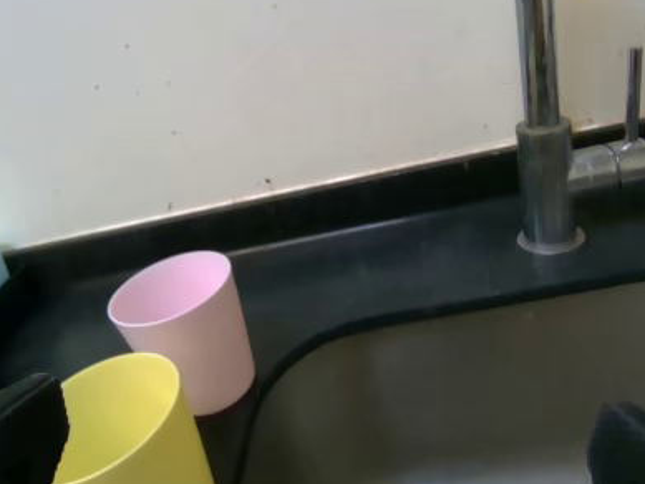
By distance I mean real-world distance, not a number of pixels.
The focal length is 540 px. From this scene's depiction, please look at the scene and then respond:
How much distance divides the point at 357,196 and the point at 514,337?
18.2 cm

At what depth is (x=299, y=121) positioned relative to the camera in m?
0.469

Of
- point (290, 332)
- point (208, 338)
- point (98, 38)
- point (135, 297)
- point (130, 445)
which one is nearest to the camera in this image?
point (130, 445)

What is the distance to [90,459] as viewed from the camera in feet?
0.868

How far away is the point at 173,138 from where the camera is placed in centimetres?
48.2

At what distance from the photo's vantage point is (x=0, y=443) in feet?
0.256

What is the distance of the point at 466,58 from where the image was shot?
0.437 meters

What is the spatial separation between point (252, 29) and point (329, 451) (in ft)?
1.089

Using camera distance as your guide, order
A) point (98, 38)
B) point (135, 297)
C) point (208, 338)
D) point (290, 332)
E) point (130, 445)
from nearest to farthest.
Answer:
1. point (130, 445)
2. point (208, 338)
3. point (135, 297)
4. point (290, 332)
5. point (98, 38)

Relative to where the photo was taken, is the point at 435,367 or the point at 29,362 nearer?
the point at 435,367

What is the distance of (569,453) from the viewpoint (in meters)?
0.423

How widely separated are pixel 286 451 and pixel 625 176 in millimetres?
296

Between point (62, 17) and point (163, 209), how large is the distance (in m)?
0.182

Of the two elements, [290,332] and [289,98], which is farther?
[289,98]

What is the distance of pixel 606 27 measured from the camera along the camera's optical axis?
424 mm

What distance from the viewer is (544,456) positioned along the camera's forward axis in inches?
16.79

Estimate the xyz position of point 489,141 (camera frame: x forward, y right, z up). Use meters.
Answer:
(0.468, 0.145, 0.087)

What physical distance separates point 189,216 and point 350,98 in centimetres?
18.3

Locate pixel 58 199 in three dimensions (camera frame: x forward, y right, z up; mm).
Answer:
(517, -251, 40)

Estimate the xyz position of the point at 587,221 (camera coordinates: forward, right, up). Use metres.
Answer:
(0.423, 0.209, 0.016)

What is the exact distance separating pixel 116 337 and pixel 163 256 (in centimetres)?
10.1

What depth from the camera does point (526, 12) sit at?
0.342 m
